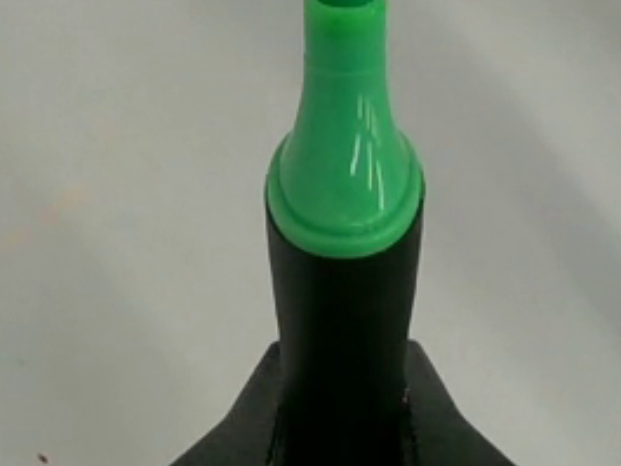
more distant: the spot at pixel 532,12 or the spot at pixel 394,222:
spot at pixel 532,12
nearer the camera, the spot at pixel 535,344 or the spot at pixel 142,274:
spot at pixel 142,274
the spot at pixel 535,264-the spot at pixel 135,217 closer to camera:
spot at pixel 135,217
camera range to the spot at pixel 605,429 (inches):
17.0
